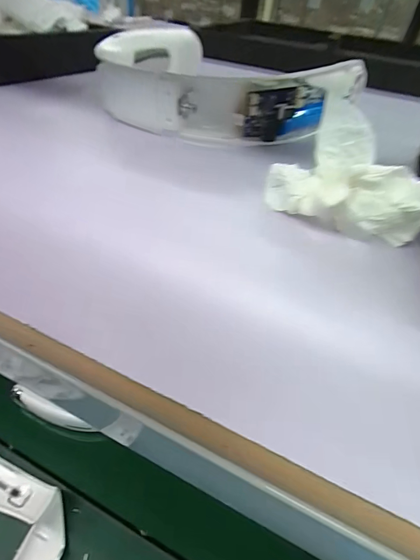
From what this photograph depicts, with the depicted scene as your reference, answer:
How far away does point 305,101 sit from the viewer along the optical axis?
257 millimetres

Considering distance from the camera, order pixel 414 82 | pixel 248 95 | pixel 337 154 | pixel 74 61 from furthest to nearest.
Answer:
pixel 414 82, pixel 74 61, pixel 248 95, pixel 337 154

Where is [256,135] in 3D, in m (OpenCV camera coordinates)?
(0.038, -0.119, 0.255)

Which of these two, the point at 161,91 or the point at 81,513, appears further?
the point at 81,513

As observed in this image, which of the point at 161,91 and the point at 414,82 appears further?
the point at 414,82

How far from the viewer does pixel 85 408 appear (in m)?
0.122

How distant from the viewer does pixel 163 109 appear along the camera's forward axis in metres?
0.241

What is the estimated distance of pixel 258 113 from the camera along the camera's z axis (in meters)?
0.242

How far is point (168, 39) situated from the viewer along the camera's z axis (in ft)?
1.129

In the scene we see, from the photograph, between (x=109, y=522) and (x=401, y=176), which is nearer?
(x=401, y=176)

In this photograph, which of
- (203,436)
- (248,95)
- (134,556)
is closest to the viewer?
(203,436)

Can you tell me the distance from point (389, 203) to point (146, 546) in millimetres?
503

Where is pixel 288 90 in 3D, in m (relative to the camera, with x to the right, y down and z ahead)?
(0.062, -0.148, 0.241)

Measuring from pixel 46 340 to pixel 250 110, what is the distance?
216 mm

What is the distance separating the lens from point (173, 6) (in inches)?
79.02

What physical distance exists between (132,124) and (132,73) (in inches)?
1.46

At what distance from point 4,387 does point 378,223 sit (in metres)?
0.824

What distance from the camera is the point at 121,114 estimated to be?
0.875 ft

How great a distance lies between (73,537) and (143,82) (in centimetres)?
53.8

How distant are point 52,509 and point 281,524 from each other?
453 mm

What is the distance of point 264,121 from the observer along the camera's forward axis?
0.248 m

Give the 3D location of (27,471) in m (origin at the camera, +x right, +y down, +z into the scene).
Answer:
(-0.269, 0.281, 0.454)

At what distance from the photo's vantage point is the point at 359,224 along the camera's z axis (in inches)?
6.15
